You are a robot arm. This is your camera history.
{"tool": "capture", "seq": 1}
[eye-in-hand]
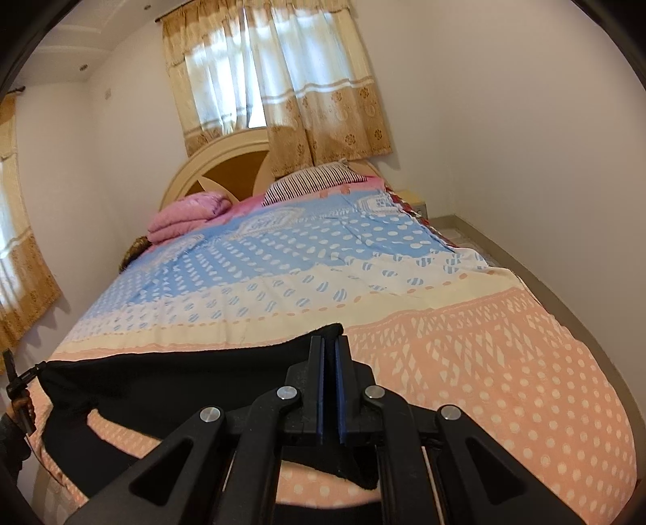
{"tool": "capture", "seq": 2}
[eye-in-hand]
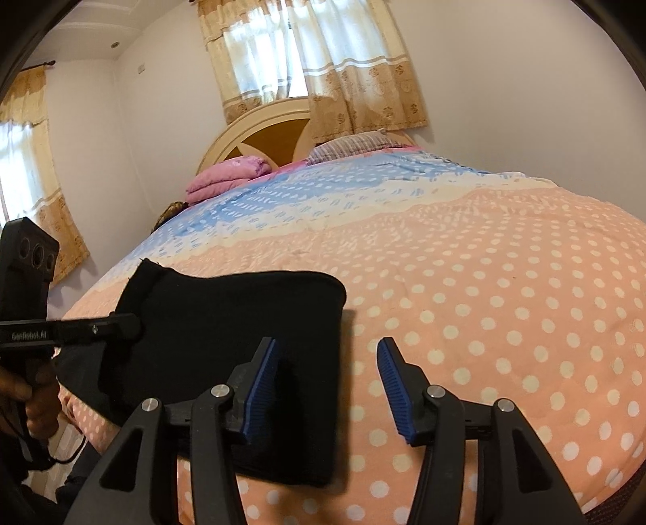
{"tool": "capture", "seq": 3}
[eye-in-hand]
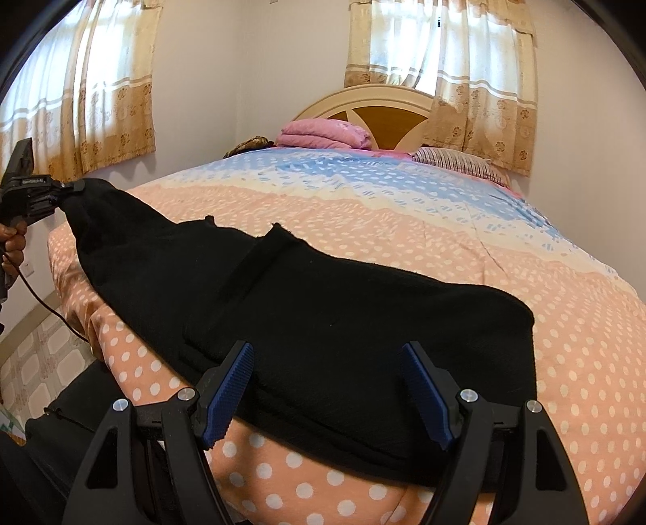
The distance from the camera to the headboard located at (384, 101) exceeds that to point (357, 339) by 1.28 metres.
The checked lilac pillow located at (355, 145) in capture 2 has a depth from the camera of 1.37 metres.
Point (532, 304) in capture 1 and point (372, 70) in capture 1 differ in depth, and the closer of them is point (532, 304) in capture 1.
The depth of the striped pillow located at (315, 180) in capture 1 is 1.39 metres.
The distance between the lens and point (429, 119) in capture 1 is 1.40 metres.
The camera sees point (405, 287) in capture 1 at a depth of 0.41 metres.
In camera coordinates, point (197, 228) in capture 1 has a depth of 1.31 metres.
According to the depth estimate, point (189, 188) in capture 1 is 1.64 metres from the camera.
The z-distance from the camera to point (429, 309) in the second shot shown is 0.15 metres.
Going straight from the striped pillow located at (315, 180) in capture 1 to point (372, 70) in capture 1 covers 0.96 metres.
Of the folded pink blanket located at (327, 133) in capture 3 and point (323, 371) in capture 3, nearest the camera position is point (323, 371) in capture 3.
